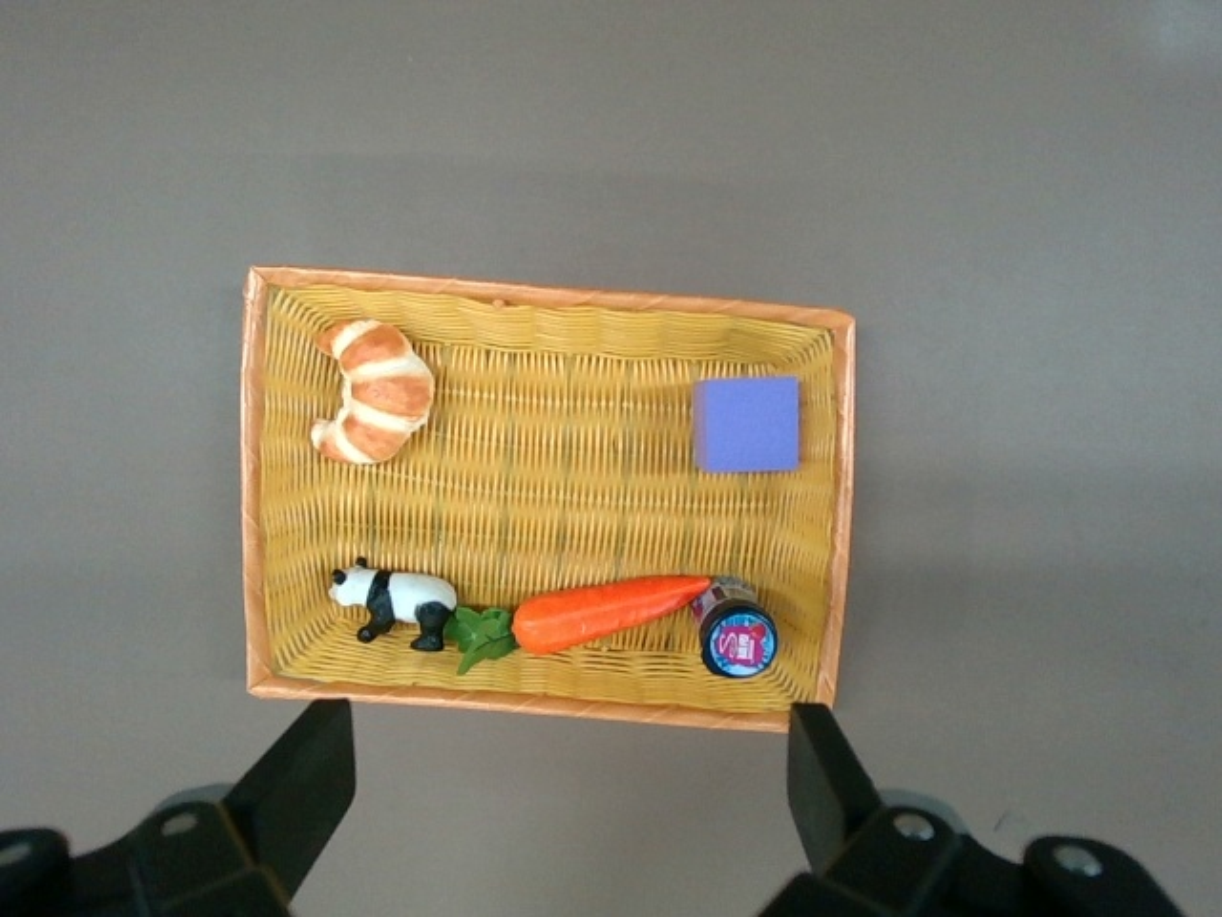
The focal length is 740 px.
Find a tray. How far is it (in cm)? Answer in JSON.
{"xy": [548, 476], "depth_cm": 54.0}
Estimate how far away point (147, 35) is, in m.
0.515
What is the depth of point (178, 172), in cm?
52.2
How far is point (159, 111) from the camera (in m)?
0.519
